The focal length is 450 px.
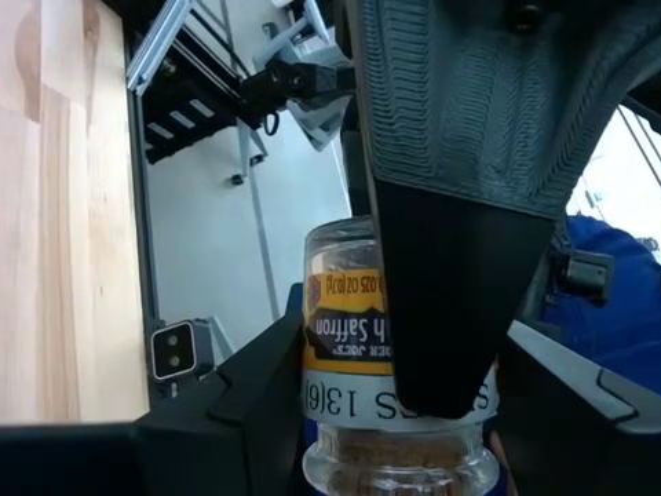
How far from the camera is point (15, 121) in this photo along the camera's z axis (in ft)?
1.223

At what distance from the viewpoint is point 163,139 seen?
2.458ft

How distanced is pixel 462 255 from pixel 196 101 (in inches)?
27.95

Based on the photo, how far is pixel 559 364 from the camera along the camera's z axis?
7.4 cm

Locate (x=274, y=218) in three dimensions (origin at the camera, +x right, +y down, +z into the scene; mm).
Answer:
(-325, -174, 2654)

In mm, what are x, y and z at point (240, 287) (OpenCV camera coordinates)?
(-413, 181, 2085)

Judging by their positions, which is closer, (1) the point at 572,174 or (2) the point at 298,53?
(1) the point at 572,174

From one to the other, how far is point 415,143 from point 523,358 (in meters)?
0.045

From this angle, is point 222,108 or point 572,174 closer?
point 572,174

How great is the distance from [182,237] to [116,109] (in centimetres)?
139.4

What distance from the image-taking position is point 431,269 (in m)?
0.063

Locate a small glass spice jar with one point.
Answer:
[349,331]

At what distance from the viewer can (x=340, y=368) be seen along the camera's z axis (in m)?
0.076

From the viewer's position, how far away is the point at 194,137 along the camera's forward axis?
2.495 ft

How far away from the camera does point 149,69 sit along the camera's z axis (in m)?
0.537

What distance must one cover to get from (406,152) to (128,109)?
0.525 meters

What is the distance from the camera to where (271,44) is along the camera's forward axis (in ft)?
7.599

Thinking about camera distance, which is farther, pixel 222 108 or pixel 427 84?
pixel 222 108
